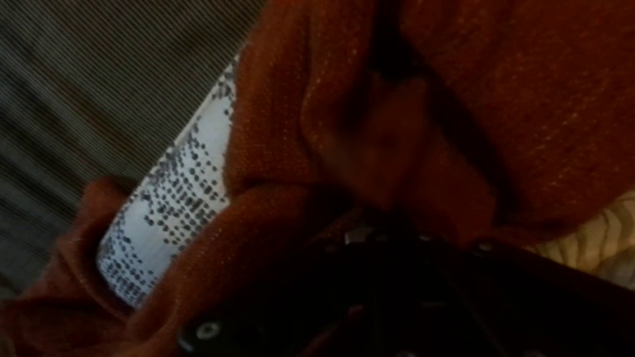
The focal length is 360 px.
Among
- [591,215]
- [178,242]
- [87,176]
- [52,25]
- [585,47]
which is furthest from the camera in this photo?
[87,176]

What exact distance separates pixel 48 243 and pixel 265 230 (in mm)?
433

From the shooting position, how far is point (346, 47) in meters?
0.169

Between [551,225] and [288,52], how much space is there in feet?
0.510

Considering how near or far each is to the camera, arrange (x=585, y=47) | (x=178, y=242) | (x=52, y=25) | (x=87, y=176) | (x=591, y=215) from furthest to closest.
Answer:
(x=87, y=176), (x=52, y=25), (x=178, y=242), (x=591, y=215), (x=585, y=47)

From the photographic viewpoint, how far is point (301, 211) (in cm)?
21.5

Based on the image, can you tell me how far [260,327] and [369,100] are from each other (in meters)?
0.125

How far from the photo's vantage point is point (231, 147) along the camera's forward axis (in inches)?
8.12

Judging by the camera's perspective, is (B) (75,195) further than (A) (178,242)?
Yes

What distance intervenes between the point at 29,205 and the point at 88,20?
25.2cm

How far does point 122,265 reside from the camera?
0.319 meters

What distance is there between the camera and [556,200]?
17.2 cm

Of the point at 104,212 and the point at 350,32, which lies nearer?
the point at 350,32

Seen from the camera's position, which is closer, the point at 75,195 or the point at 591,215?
the point at 591,215

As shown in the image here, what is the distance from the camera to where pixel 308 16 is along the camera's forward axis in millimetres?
177

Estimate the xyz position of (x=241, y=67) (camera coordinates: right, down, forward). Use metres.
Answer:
(-0.050, -0.073, 0.234)

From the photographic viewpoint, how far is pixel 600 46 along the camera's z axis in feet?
0.485

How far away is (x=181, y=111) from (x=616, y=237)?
400mm

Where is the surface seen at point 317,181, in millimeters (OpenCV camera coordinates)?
(-1, 0, 198)

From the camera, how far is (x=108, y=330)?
399 mm

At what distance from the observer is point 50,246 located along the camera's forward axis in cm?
49.3

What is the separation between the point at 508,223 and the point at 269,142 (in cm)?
13.1

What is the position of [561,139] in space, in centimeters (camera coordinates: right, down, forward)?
(10.8, -1.9, 16.3)
